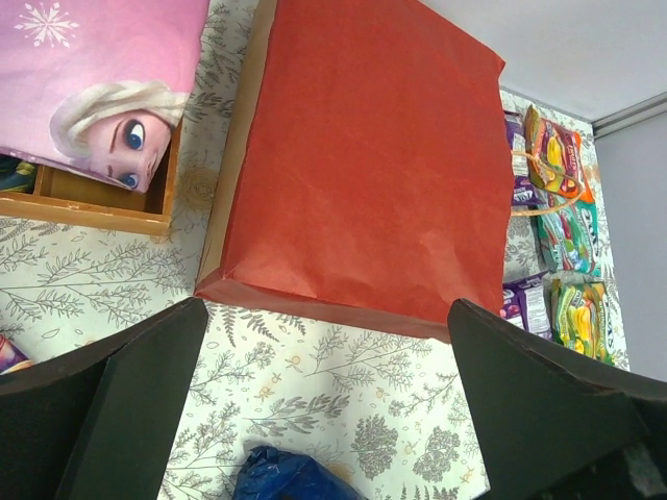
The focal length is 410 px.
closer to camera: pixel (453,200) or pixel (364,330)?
pixel (453,200)

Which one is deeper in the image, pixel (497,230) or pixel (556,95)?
pixel (556,95)

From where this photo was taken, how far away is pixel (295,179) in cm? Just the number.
28.6

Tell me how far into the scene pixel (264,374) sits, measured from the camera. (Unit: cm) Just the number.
38.0

